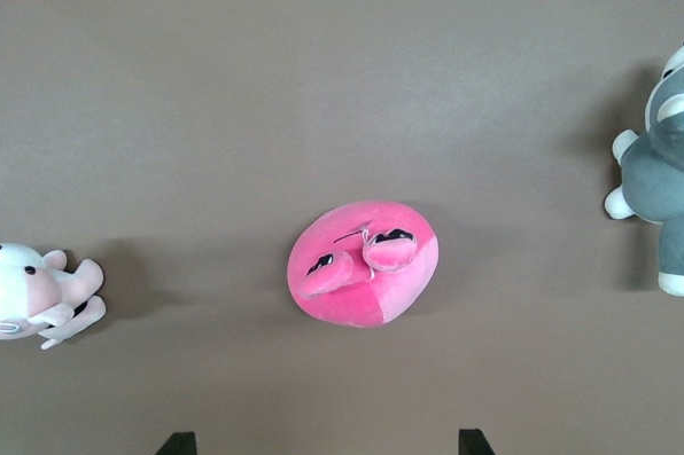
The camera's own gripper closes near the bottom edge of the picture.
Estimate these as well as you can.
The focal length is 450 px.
- What forward distance along the gripper's axis separates the fingertips from the pink toy at pixel (362,264)? No need to be exact.
- 30 cm.
- Alignment to the pink toy at pixel (362,264), two components please: lateral and vertical. No need to be exact.
- Right by 2 cm and up by 4 cm.
